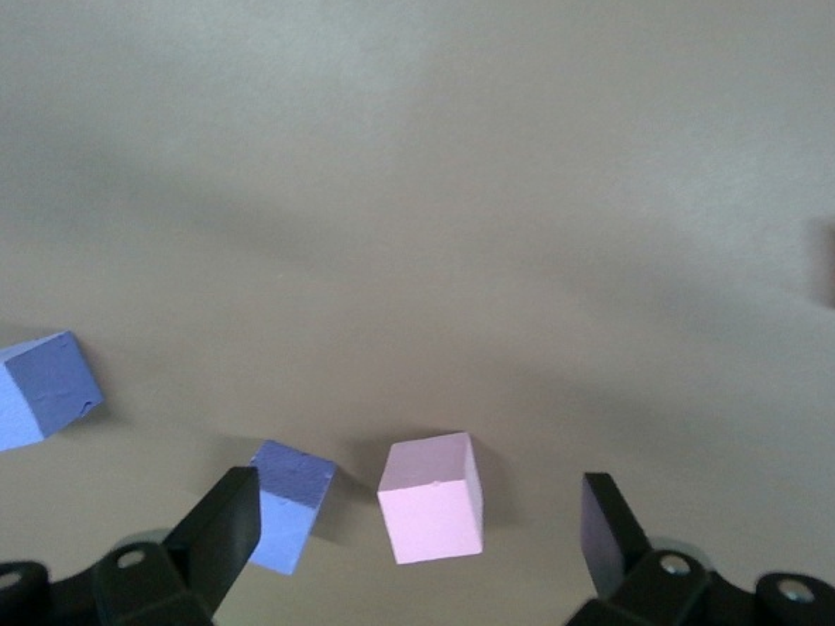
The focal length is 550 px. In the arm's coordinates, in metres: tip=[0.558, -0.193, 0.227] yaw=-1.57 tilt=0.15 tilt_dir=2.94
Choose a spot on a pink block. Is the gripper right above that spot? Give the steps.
Pink block: pixel (430, 495)
Going straight down, the gripper lands at: (451, 305)
Error right in the picture ≈ -0.013 m
Error up in the picture ≈ -0.114 m
Picture right, in the arm's axes = (cos(yaw), sin(yaw)) = (cos(-1.57), sin(-1.57)) = (0.001, -1.000)
Picture up, in the arm's axes = (-sin(yaw), cos(yaw)) = (1.000, 0.001)
Move = error right * picture right + error up * picture up = -0.013 * (0.001, -1.000) + (-0.114) * (1.000, 0.001) = (-0.114, 0.013) m
Goal = tip + move = (0.558, -0.193) + (-0.114, 0.013) = (0.444, -0.180) m
Distance to move = sqrt((-0.114)^2 + 0.013^2) = 0.115 m
Lined up (within 0.02 m)? 0.115 >= 0.02, so no
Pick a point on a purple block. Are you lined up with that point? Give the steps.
Purple block: pixel (48, 387)
Going straight down, the gripper lands at: (451, 305)
Error right in the picture ≈ -0.280 m
Error up in the picture ≈ -0.048 m
Picture right, in the arm's axes = (cos(yaw), sin(yaw)) = (cos(-1.57), sin(-1.57)) = (0.001, -1.000)
Picture up, in the arm's axes = (-sin(yaw), cos(yaw)) = (1.000, 0.001)
Move = error right * picture right + error up * picture up = -0.280 * (0.001, -1.000) + (-0.048) * (1.000, 0.001) = (-0.048, 0.280) m
Goal = tip + move = (0.558, -0.193) + (-0.048, 0.280) = (0.510, 0.087) m
Distance to move = sqrt((-0.048)^2 + 0.280^2) = 0.284 m
Lined up (within 0.02 m)? 0.284 >= 0.02, so no
